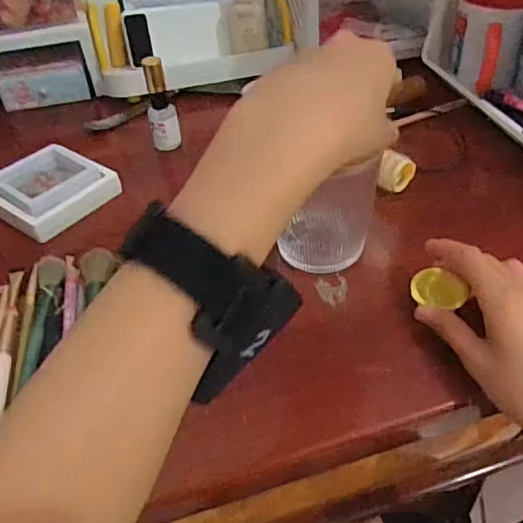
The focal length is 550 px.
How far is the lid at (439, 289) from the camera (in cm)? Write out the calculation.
Endpoints: (409, 289), (469, 289)
Physical span ≈ 4.2 cm
Span in the image = 469 - 409 = 60 px
Distance = focal length × physical span / span in the image = 550 × 4.2 / 60 = 38.5 cm
